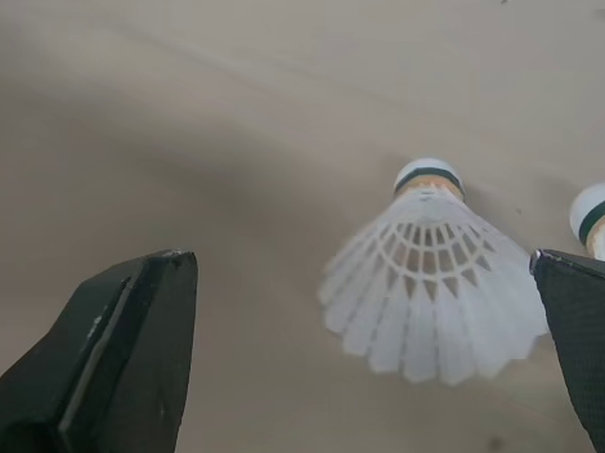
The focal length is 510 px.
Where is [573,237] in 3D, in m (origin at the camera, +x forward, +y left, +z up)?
(0.183, -0.101, -0.004)

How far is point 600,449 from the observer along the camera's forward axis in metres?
0.077

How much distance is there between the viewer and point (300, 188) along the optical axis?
0.656ft

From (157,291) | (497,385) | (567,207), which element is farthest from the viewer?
(567,207)

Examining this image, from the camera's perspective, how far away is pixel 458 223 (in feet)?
0.599

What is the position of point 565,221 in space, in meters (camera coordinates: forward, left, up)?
(0.187, -0.100, 0.002)

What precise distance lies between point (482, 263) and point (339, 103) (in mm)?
104

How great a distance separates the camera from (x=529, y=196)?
196 mm

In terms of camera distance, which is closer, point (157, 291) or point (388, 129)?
point (157, 291)

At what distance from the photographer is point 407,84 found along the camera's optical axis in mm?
248

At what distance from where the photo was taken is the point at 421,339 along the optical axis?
158mm

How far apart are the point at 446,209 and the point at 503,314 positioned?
43 mm

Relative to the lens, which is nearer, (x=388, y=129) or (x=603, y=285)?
(x=603, y=285)

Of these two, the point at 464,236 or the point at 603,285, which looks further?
the point at 464,236

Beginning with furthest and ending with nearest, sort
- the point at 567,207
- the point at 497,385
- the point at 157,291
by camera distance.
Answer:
the point at 567,207
the point at 497,385
the point at 157,291

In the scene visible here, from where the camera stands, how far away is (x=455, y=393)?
143mm

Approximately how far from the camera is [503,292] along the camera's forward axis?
168 mm

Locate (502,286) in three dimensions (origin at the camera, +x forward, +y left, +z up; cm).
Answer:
(17.0, -6.8, -2.1)

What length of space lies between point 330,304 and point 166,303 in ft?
0.304

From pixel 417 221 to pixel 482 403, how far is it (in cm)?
6.9

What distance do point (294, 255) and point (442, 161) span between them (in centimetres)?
7.8

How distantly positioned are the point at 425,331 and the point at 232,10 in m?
0.227

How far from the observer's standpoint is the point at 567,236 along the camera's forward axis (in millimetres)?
183
